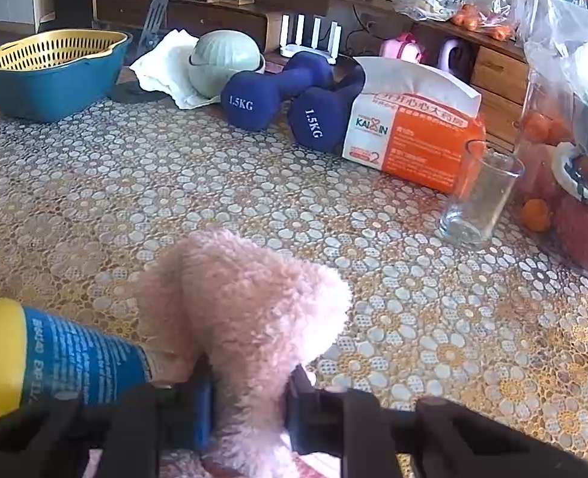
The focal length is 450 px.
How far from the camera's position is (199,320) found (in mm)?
128

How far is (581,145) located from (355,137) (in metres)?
0.22

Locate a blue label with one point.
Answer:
(81, 365)

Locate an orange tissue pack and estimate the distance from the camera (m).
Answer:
(417, 143), 0.404 m

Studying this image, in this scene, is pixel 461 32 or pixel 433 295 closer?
pixel 433 295

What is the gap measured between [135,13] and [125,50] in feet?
6.34

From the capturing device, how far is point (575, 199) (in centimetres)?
35.6

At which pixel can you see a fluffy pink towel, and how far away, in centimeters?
[255, 293], 12.6 centimeters

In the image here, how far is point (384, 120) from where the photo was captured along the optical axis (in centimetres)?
40.6

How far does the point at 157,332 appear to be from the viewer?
14.6 centimetres

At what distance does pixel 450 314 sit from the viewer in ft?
0.98

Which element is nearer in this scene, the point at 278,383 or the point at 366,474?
the point at 366,474

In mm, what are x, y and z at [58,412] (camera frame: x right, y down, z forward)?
(-46, 34, 74)

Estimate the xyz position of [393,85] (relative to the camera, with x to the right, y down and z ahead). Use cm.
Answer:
(10.1, -15.3, 42.0)

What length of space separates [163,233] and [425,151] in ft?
0.82

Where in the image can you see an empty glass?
(480, 197)

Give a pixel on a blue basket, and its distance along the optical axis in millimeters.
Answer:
[51, 77], 397 millimeters

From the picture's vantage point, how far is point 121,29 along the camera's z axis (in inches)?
83.93

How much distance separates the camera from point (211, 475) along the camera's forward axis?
0.10 metres

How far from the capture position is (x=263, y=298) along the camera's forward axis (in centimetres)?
12.4

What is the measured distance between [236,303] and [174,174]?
29.1 cm

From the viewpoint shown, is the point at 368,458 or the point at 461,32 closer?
the point at 368,458

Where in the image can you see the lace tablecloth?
[81, 191]
